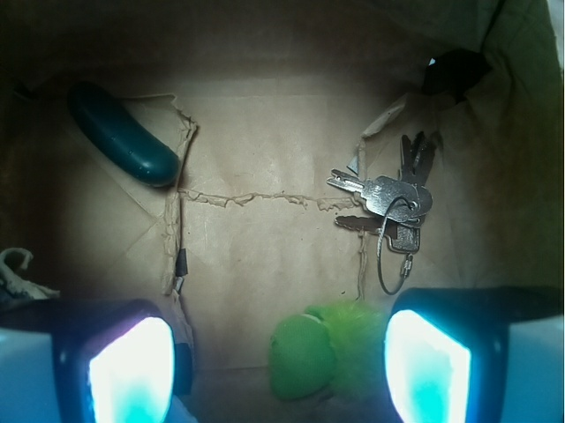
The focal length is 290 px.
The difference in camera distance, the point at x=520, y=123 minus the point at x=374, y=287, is -4.0 cm.
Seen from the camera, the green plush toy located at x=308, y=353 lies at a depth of 12.7 cm.
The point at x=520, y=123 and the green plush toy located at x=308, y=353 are 14.1 cm apart.
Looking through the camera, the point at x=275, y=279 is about 15.9 cm away.
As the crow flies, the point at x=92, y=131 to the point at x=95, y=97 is 1.9 cm.
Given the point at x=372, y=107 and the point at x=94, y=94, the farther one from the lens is the point at x=372, y=107.
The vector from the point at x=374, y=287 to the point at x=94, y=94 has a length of 18.2 cm.
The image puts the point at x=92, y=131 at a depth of 14.2 cm.
